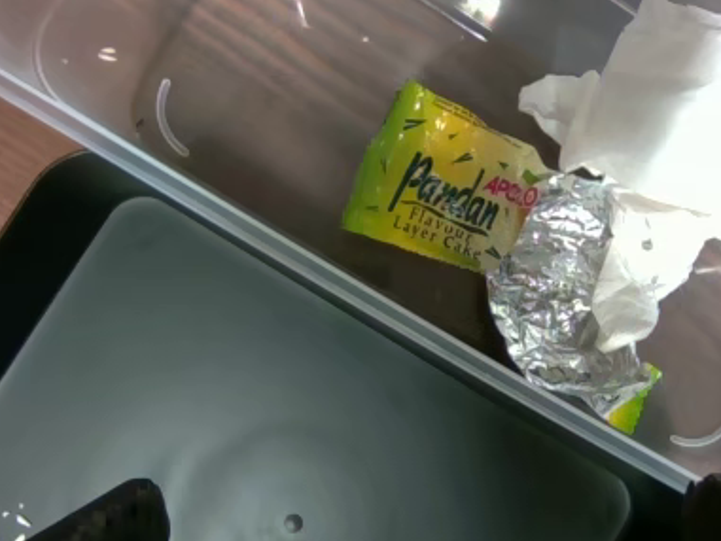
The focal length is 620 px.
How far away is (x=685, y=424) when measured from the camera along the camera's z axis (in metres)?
0.251

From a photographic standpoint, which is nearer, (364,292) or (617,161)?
(364,292)

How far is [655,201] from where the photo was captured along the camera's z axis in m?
0.222

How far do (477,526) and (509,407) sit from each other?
0.051 m

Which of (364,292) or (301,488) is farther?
(301,488)

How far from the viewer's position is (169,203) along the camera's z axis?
0.808 ft

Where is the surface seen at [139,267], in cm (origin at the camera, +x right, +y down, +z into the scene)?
(-8.4, -0.1, 24.6)

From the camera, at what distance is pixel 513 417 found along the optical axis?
0.813 ft

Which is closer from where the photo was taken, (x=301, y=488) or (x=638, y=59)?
(x=638, y=59)

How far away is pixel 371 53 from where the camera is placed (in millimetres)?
254

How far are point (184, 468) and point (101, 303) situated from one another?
0.232ft

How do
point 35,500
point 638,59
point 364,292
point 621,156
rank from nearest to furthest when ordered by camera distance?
point 364,292 < point 638,59 < point 621,156 < point 35,500

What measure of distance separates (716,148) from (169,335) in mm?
211

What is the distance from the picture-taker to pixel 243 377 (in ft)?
0.808

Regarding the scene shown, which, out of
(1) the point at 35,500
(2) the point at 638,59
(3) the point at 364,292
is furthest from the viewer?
(1) the point at 35,500

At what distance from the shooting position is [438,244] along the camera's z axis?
0.756ft

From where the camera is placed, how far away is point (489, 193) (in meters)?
0.227

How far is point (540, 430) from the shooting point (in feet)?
0.812

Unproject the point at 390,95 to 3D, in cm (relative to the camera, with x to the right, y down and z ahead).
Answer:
(1.3, -7.1, 25.4)

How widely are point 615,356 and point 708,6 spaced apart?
0.120 m

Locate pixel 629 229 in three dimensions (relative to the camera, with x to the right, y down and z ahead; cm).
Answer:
(10.2, -1.5, 22.4)

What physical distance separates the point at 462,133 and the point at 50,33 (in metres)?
0.132
